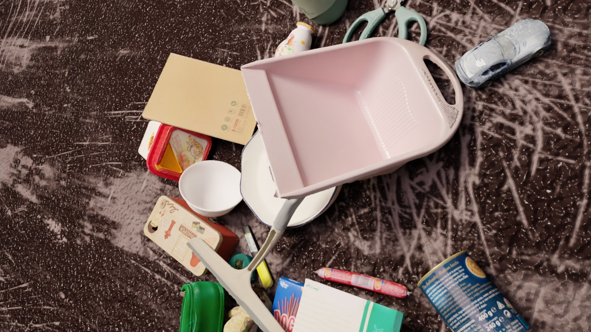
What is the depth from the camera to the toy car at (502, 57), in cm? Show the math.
Edges: (459, 79), (547, 26)
Real size across the line of sight: about 13.9 cm
Size in the image = sqrt((547 - 459)^2 + (79 - 26)^2) = 103 px
Focal length: about 420 px
Distance = focal length * real size / size in the image = 420 * 13.9 / 103 = 56.7 cm
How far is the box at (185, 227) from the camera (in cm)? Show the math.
Edges: (152, 210), (228, 259)
Real size across the line of sight: about 16.9 cm
Size in the image = sqrt((228 - 152)^2 + (259 - 210)^2) = 90 px
Distance = focal length * real size / size in the image = 420 * 16.9 / 90 = 78.9 cm
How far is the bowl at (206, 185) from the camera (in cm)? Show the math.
Edges: (178, 188), (239, 188)
Real size across the line of sight: about 11.3 cm
Size in the image = 239 - 178 = 61 px
Distance = focal length * real size / size in the image = 420 * 11.3 / 61 = 77.8 cm
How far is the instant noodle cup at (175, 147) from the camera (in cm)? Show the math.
Edges: (141, 140), (207, 158)
Real size across the line of sight: about 13.7 cm
Size in the image = sqrt((207 - 141)^2 + (158 - 140)^2) = 68 px
Distance = focal length * real size / size in the image = 420 * 13.7 / 68 = 84.6 cm
